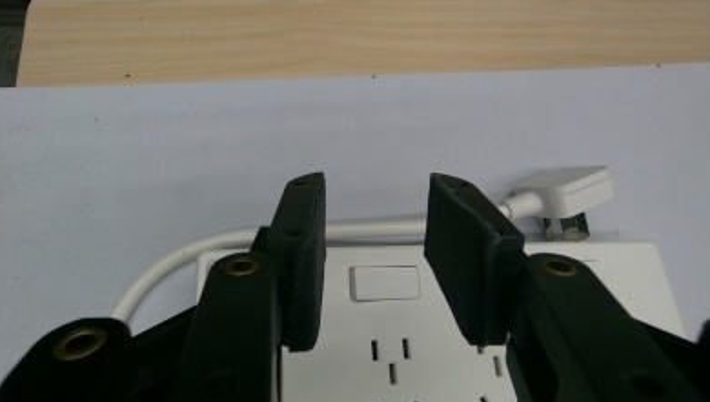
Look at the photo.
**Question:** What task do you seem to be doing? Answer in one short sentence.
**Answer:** I seem to be reaching over a white power strip with my gripper open, perhaps to handle it or its plug.

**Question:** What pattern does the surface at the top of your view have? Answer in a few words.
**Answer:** Light wood grain

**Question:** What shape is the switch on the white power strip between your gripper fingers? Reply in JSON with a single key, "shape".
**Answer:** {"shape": "rectangle"}

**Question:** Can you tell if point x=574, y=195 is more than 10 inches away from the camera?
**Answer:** No

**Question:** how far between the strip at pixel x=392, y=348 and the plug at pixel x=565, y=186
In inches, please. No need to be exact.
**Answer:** 4 inches

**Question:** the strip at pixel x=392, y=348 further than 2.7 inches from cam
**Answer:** Yes

